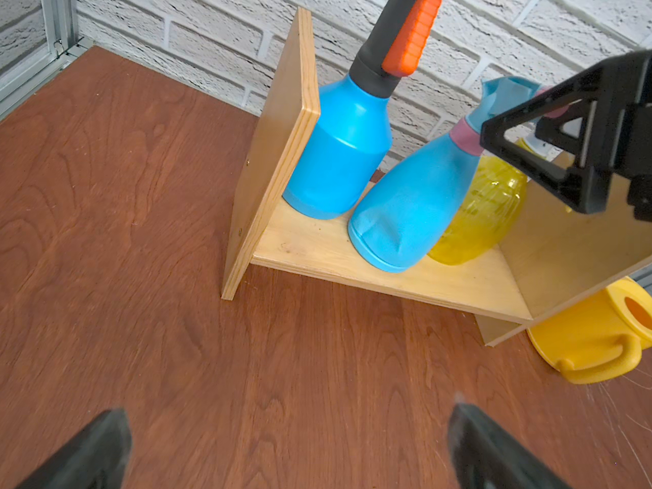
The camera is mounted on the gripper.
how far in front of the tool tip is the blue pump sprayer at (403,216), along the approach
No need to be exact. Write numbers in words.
Twenty-two centimetres.

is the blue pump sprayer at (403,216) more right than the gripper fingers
Yes.

